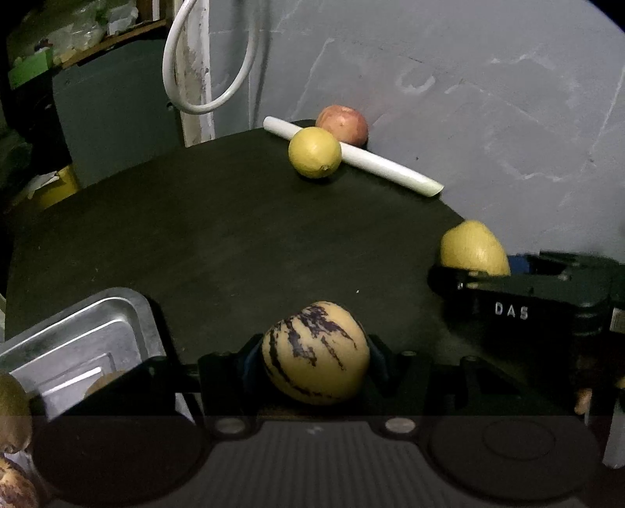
The spot at (292, 223) has a depth from the camera of 26.0 centimetres.
Measured from the camera, the farther of the spot at (409, 136) and the spot at (436, 445) is the spot at (409, 136).
Depth comparison of the spot at (344, 171) and the spot at (223, 277): the farther is the spot at (344, 171).
